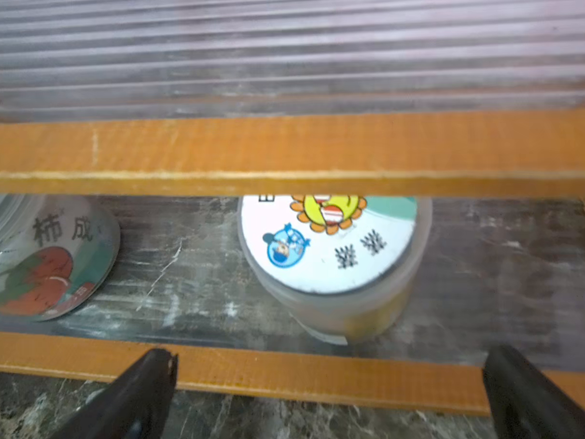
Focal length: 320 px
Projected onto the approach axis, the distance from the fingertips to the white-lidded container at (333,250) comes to 4 cm.
